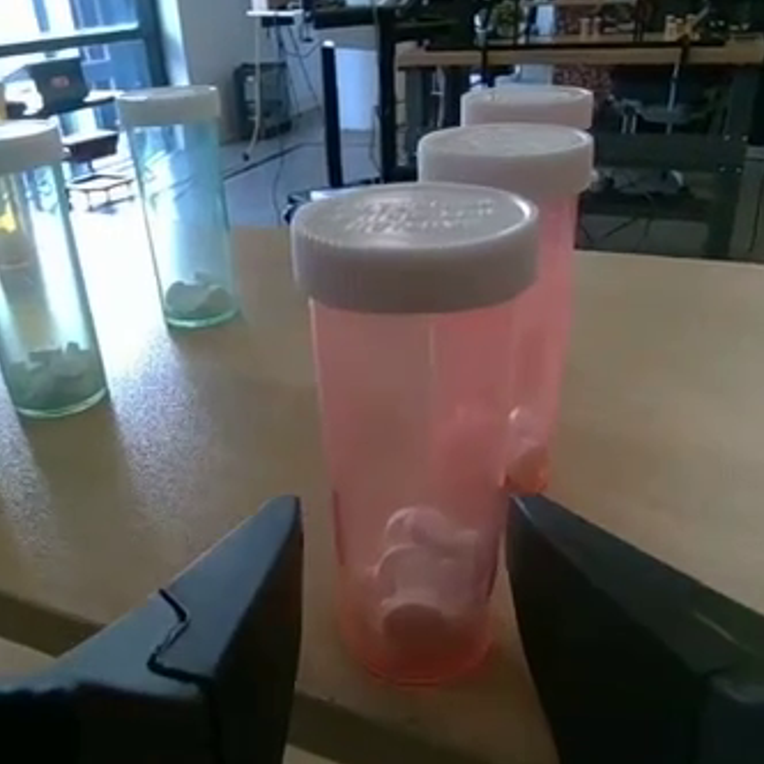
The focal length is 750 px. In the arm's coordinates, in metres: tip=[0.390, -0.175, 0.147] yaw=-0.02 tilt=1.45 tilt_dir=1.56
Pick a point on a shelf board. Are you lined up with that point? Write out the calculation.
Shelf board: pixel (746, 489)
Spot straight below the gripper: (419, 524)
Gap right in the picture ≈ 0.062 m
Gap up in the picture ≈ 0.023 m
Picture right, in the arm's axes = (cos(yaw), sin(yaw)) = (cos(-0.02), sin(-0.02)) = (1.000, -0.020)
Picture up, in the arm's axes = (-sin(yaw), cos(yaw)) = (0.020, 1.000)
Move = gap right · picture right + gap up · picture up = 0.062 · (1.000, -0.020) + 0.023 · (0.020, 1.000) = (0.062, 0.022) m
Target = tip + move = (0.390, -0.175) + (0.062, 0.022) = (0.452, -0.153) m
Distance to move = √(0.062² + 0.022²) = 0.066 m
Lined up (within 0.02 m)? 0.066 ≥ 0.02, so no
